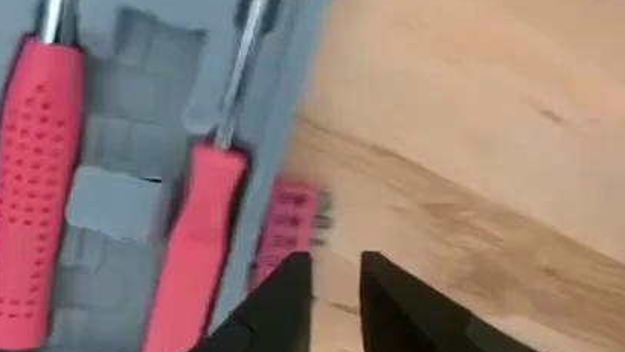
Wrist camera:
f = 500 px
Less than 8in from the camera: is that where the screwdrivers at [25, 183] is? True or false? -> True
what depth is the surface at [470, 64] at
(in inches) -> Maybe 7.1in.
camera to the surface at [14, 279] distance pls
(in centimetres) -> 15.6cm.
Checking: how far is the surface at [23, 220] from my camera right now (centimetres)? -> The camera is 15.2cm from the surface at [23, 220].
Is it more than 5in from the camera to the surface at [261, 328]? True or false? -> False
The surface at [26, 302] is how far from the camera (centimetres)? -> I'd say 15.9cm.
